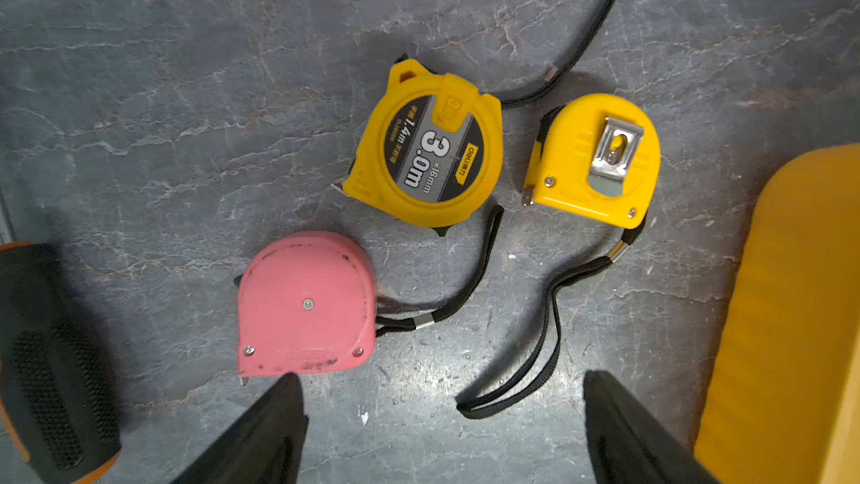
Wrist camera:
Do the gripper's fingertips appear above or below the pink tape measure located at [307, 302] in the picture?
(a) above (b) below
(b) below
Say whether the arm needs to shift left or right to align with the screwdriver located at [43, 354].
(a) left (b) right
(a) left
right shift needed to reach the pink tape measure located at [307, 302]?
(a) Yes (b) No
(b) No
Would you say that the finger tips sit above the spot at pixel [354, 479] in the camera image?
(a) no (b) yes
(b) yes
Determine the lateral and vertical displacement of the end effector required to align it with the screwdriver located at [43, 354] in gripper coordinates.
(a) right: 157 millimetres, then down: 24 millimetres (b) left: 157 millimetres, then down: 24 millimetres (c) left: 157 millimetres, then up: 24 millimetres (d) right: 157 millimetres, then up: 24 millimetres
(b) left: 157 millimetres, then down: 24 millimetres
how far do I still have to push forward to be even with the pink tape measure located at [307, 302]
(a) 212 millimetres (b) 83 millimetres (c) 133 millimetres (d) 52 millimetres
(d) 52 millimetres
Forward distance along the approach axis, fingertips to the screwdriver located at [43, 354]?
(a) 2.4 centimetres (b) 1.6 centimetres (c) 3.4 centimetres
(c) 3.4 centimetres
